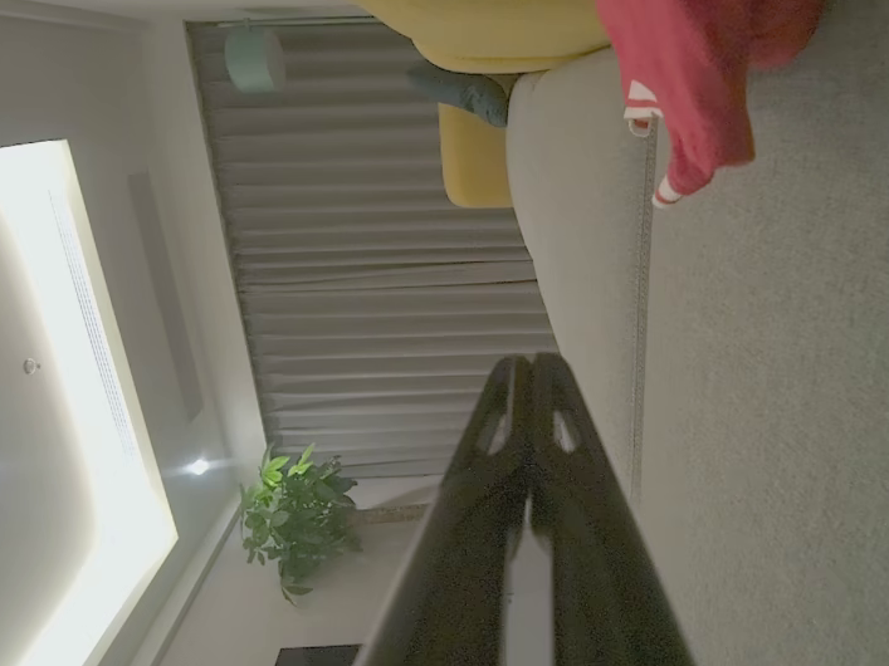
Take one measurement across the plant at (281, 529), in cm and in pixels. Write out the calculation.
True size ≈ 69.8 cm
Opposite edges: (248, 557), (344, 478)
Size in the image = √((344 - 248)² + (557 - 478)²) = 124 px
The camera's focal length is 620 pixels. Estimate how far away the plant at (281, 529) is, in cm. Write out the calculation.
Distance from the camera = focal length · true size / size in the image = 620 · 69.8 / 124 = 349.0 cm
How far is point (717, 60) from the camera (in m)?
0.158
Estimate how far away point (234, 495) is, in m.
4.315
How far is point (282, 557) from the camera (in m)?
3.464
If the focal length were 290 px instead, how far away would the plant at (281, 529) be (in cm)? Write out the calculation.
Distance from the camera = focal length · true size / size in the image = 290 · 69.8 / 124 = 163.2 cm
